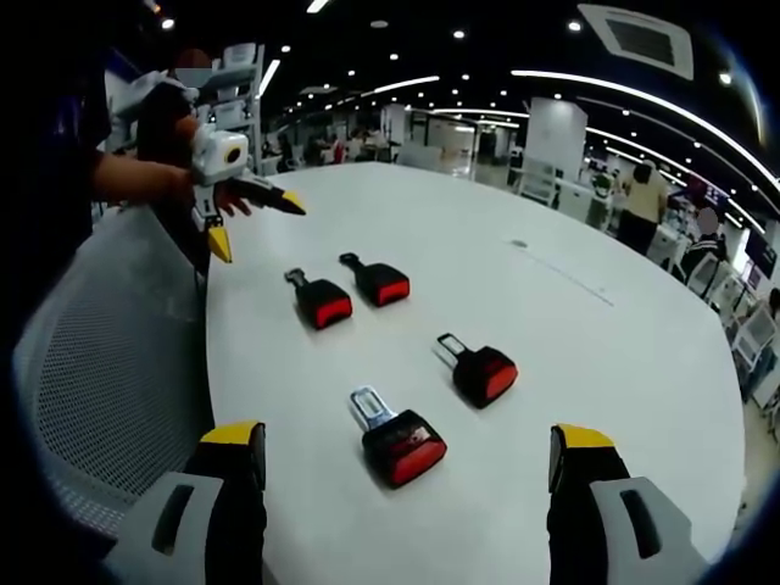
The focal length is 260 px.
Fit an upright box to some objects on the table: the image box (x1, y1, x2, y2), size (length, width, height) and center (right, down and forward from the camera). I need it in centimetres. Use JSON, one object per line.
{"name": "black red seat belt buckle", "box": [350, 386, 447, 488], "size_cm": [9.3, 5.0, 3.2], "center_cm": [-0.7, 10.7, 18.0]}
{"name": "black red seat belt buckle", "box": [438, 333, 519, 408], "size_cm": [7.1, 4.7, 3.4], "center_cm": [8.0, 7.4, 22.8]}

